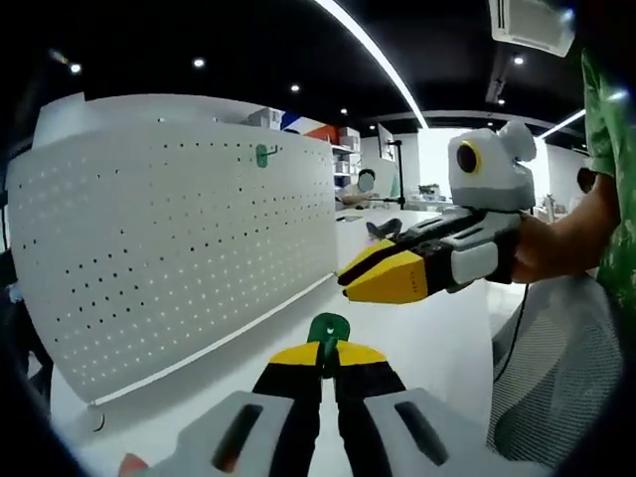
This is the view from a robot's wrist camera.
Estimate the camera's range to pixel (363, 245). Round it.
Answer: Around 34 in.
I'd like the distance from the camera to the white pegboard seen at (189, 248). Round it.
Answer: Around 10 in.
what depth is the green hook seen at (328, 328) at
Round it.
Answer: Around 5 in.
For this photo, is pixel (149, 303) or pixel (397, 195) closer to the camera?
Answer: Pixel (149, 303).
